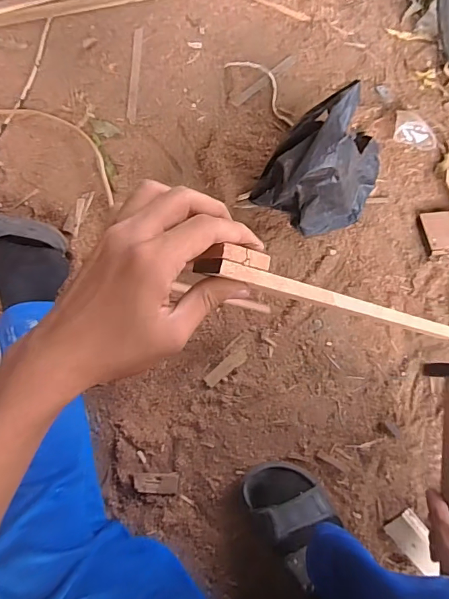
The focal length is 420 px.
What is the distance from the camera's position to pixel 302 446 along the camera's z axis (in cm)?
65.1

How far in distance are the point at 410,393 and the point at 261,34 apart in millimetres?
845

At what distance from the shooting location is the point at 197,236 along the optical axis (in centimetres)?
23.3

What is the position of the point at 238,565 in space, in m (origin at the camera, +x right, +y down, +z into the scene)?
(0.021, 0.388, 0.614)

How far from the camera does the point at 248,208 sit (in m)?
0.788

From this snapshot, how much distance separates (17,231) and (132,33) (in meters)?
0.590

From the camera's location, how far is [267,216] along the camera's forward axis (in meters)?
0.783

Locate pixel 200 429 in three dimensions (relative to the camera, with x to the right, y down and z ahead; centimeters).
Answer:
(-3.8, 20.8, 67.4)

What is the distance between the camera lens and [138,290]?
8.56 inches

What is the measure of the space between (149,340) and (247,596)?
542 millimetres

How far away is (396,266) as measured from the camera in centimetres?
73.7

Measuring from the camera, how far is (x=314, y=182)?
66.9cm

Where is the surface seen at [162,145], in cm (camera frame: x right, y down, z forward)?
(-12.6, -31.5, 85.9)

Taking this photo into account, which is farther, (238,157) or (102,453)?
(238,157)

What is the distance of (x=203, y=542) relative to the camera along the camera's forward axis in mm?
631

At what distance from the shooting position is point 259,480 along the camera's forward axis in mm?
616

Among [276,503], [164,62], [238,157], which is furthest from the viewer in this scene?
[164,62]

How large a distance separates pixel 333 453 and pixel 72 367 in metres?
0.530

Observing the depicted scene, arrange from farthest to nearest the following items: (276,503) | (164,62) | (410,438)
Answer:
(164,62)
(410,438)
(276,503)

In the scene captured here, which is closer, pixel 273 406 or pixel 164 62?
pixel 273 406

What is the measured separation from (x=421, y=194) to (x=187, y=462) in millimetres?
637

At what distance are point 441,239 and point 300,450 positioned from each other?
43.3cm
